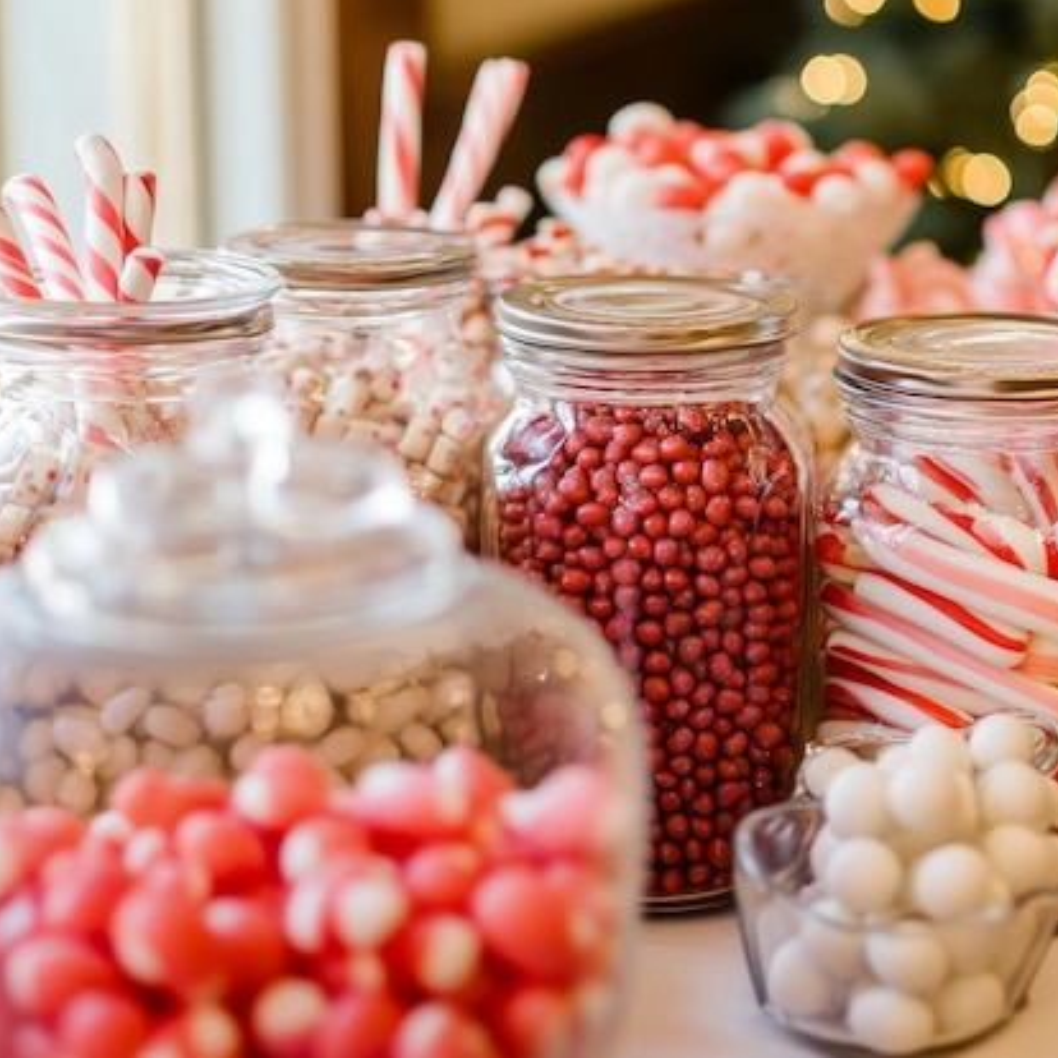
- At what distance from the camera does the striped paper straw near (44, 236) appear? Use cm. Leave out the unit.
= 96.0
- How far from the white bowl of candy near (737, 200) is the red and white candy stick near (402, 129)? Use cm. Leave out the unit.
= 12.7
- Estimate how far from the lens the white bowl of candy near (737, 200) is. Use cm. Leave out the unit.
= 119.0
- Measure the glass jar lid near (241, 537) to the glass jar near (668, 532), straight line. Use cm. Leave out the unit.
= 20.5
- How much is the distance from the spot at pixel (601, 484) to the striped paper straw near (44, 236)? Use cm. Leave out the unit.
= 17.7
- Now determine: the glass jar lid near (241, 537) or the glass jar near (668, 532), which is farther from the camera?
= glass jar
